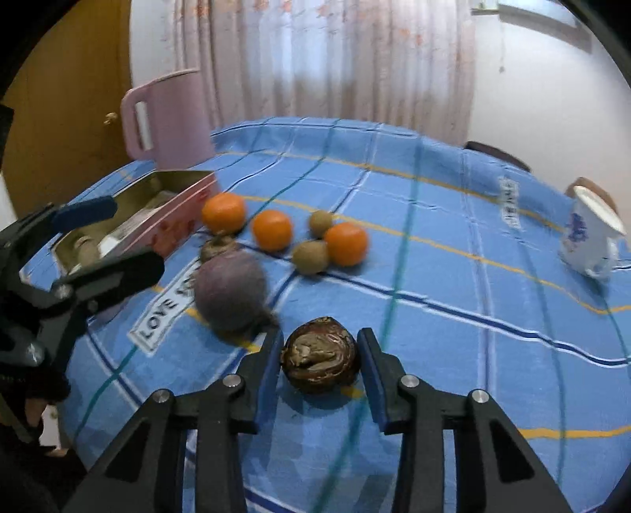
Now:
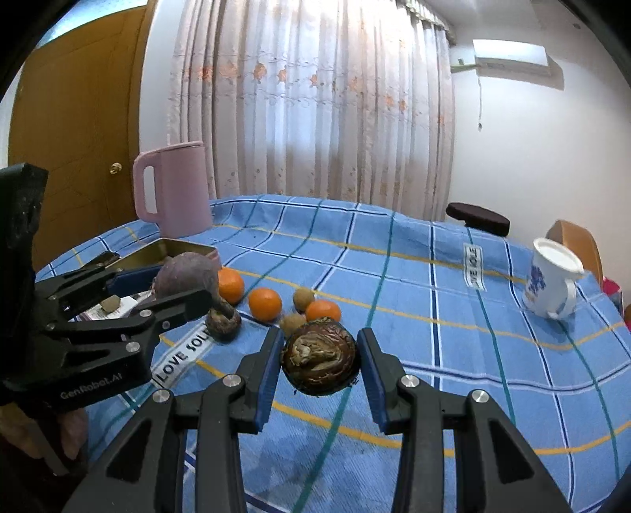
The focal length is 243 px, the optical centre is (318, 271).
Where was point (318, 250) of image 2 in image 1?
[336, 171]
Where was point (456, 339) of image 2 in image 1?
[502, 282]
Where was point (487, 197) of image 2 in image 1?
[507, 141]
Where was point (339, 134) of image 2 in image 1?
[351, 64]
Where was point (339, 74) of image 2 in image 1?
[350, 5]
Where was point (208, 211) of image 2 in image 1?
[208, 139]
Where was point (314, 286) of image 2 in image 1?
[333, 209]
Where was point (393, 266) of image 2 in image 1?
[424, 192]
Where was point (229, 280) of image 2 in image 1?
[230, 206]
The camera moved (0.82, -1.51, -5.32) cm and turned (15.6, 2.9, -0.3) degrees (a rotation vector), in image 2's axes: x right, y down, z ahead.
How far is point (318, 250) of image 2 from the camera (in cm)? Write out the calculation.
Same point in image 1: (336, 171)
Lens distortion: too large to triangulate
Estimated depth ≈ 42.1 cm
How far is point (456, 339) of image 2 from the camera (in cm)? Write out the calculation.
Same point in image 1: (502, 282)
Lens distortion: too large to triangulate
Estimated depth ≈ 22.6 cm
